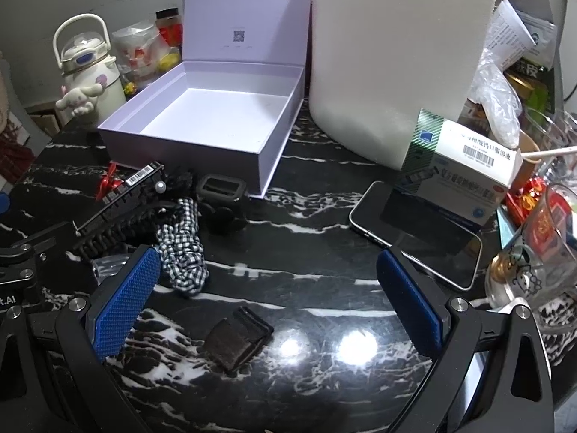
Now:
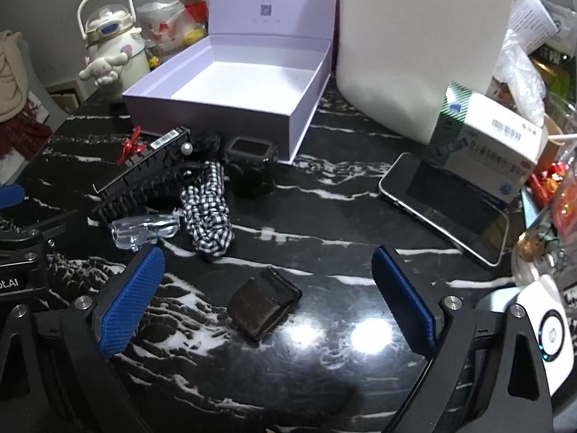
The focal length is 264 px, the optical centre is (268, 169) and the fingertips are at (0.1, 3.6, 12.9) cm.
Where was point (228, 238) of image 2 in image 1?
[203, 276]
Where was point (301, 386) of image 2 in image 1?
[279, 411]
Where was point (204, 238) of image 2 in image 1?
[180, 277]
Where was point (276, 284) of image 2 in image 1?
[248, 323]
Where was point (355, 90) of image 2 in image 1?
[327, 118]
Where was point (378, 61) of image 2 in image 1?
[349, 90]
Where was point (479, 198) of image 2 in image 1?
[452, 222]
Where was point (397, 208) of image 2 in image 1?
[368, 239]
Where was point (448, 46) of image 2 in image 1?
[419, 73]
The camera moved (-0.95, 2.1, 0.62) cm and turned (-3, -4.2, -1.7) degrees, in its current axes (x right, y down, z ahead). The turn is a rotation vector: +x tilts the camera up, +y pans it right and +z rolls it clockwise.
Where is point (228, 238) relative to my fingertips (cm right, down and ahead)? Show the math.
Match in image 1: (203, 276)
Lens distortion: too large to triangulate
Depth: about 19.3 cm
Right of the camera: about -3.0 cm
Down from the camera: about 5.2 cm
Offset = (right, down, depth) - fingertips = (-3.0, 5.2, 19.3) - (0.1, 3.6, 12.9) = (-3.1, 1.6, 6.4) cm
Between the fingers? no
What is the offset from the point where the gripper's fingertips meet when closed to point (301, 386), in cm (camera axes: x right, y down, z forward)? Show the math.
Match in image 1: (279, 411)
Lens distortion: too large to triangulate
Depth: about 12.6 cm
Right of the camera: about 2.1 cm
Down from the camera: about 13.9 cm
Offset = (right, down, depth) - fingertips = (2.1, 13.9, 12.6) - (0.1, 3.6, 12.9) = (2.0, 10.3, -0.3) cm
Between the fingers? no
